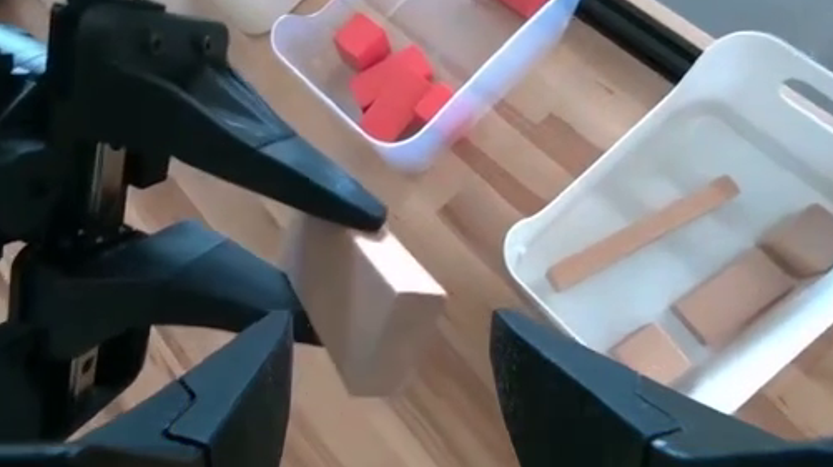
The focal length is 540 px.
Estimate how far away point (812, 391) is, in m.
0.324
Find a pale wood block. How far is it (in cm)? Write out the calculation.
Pixel: (810, 240)
Endpoints: (790, 216), (831, 266)
Size in the image = √((831 - 790)² + (266 - 216)²) = 65 px
Real size ≈ 3.6 cm
Distance from the camera = focal length × real size / size in the image = 540 × 3.6 / 65 = 29.9 cm
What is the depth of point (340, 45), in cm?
41.6
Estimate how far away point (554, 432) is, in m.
0.079
